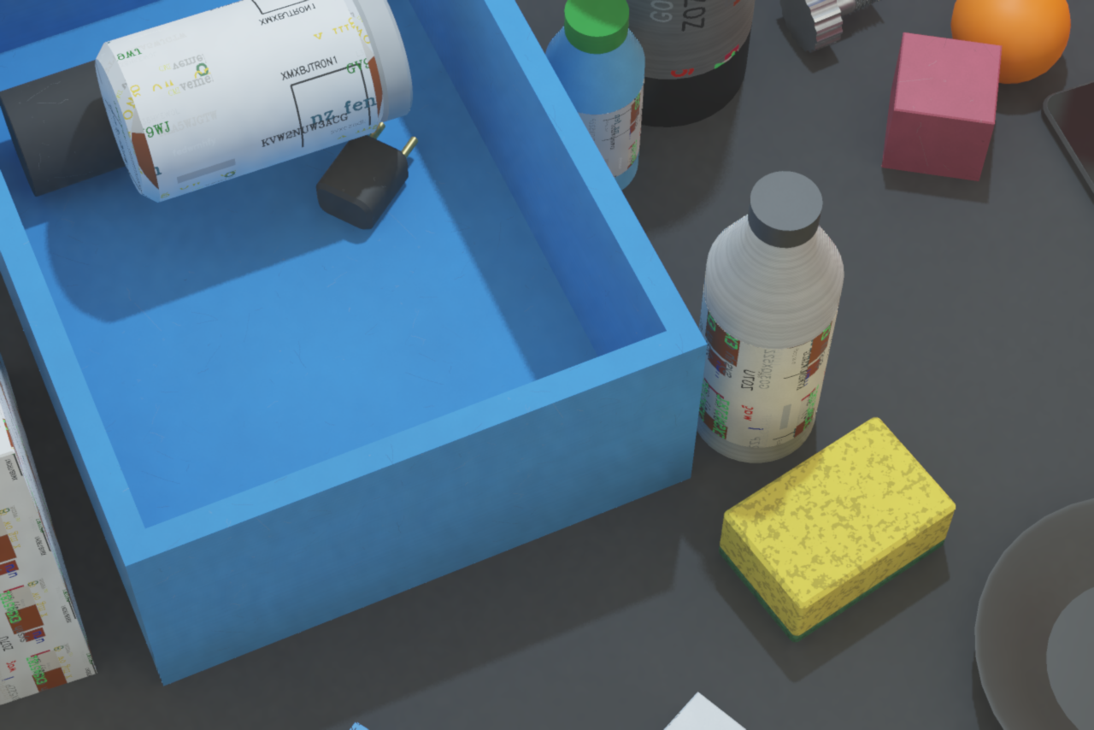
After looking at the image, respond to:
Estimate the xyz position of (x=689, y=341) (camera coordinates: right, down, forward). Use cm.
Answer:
(6.0, -1.0, 103.3)

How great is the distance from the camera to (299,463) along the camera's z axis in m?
1.13

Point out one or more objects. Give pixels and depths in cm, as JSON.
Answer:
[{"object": "bottle", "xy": [768, 322], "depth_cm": 103.6}, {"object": "cylinder", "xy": [61, 128], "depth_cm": 117.2}]

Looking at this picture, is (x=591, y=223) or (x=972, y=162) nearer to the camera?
(x=591, y=223)

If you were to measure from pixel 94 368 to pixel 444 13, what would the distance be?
247mm

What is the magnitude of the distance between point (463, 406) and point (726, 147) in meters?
0.20

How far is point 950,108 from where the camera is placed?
118.5cm

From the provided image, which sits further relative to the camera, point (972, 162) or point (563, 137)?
point (972, 162)

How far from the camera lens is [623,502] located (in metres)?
1.13

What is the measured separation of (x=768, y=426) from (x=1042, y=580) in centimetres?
14.1

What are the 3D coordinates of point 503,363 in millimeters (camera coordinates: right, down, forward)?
(-21, -1, 1163)

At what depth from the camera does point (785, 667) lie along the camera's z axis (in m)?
1.09

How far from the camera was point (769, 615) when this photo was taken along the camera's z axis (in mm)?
1099

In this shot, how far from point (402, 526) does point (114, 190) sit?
0.896 ft

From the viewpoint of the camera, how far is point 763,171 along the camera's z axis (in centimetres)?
122.6

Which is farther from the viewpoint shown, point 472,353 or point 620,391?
point 472,353

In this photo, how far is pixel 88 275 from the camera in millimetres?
1187

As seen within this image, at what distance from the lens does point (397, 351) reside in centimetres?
116.6
